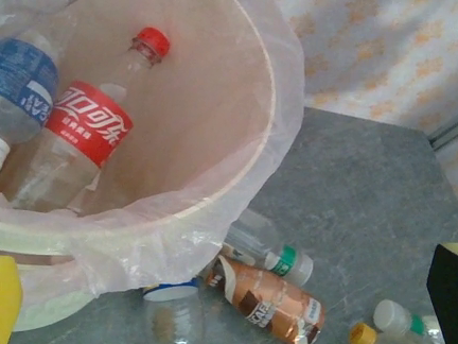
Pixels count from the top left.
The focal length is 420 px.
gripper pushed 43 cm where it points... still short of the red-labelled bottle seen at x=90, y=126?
No.
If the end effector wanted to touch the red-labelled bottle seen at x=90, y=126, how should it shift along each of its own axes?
Left: 9.9 cm; down: 7.4 cm; forward: 20.5 cm.
